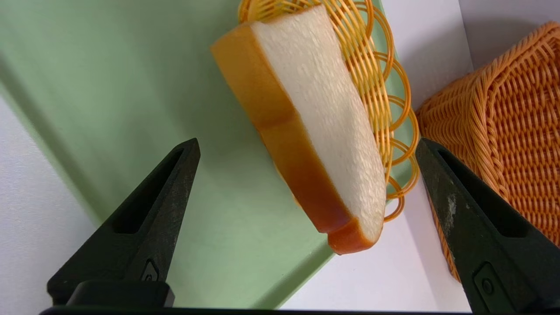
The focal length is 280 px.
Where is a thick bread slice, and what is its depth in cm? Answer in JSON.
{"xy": [278, 56], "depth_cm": 11.2}
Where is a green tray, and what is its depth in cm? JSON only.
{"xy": [115, 91], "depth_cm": 15.6}
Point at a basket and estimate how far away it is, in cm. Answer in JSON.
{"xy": [364, 59], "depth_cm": 20.4}
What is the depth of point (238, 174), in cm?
19.6
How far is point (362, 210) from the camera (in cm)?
14.8
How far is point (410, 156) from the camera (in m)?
0.21
